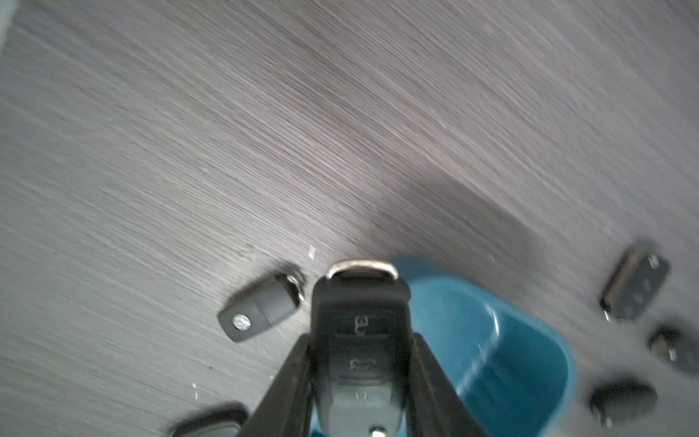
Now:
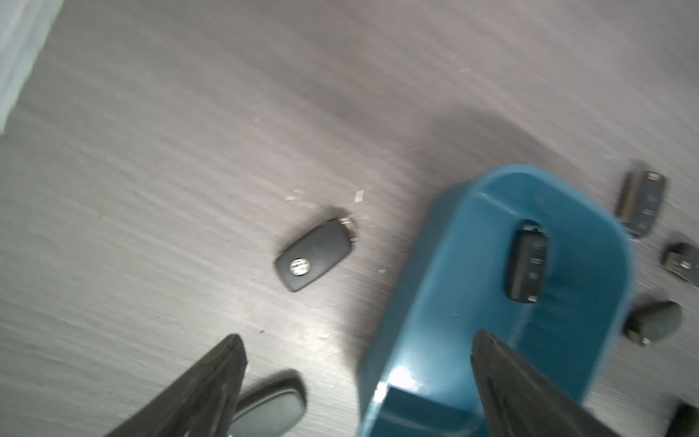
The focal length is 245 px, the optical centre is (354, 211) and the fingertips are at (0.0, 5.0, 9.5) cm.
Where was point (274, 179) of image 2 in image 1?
[225, 229]
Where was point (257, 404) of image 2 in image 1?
[202, 432]
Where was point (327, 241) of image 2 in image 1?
[272, 300]
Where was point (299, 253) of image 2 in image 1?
[243, 310]
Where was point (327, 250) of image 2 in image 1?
[271, 308]
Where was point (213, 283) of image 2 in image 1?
[164, 322]
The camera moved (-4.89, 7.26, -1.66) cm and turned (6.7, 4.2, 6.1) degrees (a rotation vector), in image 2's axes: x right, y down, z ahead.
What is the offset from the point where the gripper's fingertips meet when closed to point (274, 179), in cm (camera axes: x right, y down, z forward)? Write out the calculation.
In image 1: (225, 229)
Lens distortion: small
Corrected for the turn = (225, 229) rotated by (-6.7, -4.2, -6.1) degrees = (203, 275)
Parallax in y = 275 - 179 = 96 px
Pixels from centre = 275 - 211 = 64 px
Depth = (focal length * move down - pixels from centre * move ahead) / parallax = (245 * 7.26 - 64 * (-1.66)) / 96 = (1778.7 - (-106.24)) / 96 = 1884.94 / 96 = 19.6 cm
Right of the camera ≈ -6.4 cm
Down from the camera ≈ -2.4 cm
From the fingertips = (right, down, depth) - fingertips = (-6.4, -2.4, 19.6) - (0.0, 5.0, 9.5) = (-6.4, -7.4, 10.1) cm
Would closing now pinch that exact spot? no
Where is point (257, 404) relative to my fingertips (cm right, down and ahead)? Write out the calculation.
In image 1: (202, 432)
Lens distortion: small
Corrected for the turn = (202, 432) rotated by (-6.7, -4.2, -6.1) degrees = (184, 524)
Parallax in y = 524 - 404 = 120 px
Pixels from centre = 524 - 211 = 313 px
Depth = (focal length * move down - pixels from centre * move ahead) / parallax = (245 * 7.26 - 313 * (-1.66)) / 120 = (1778.7 - (-519.58)) / 120 = 2298.28 / 120 = 19.2 cm
Right of the camera ≈ -7.6 cm
Down from the camera ≈ 14.3 cm
From the fingertips = (right, down, depth) - fingertips = (-7.6, 14.3, 19.2) - (0.0, 5.0, 9.5) = (-7.6, 9.3, 9.7) cm
Would closing now pinch that exact spot? no
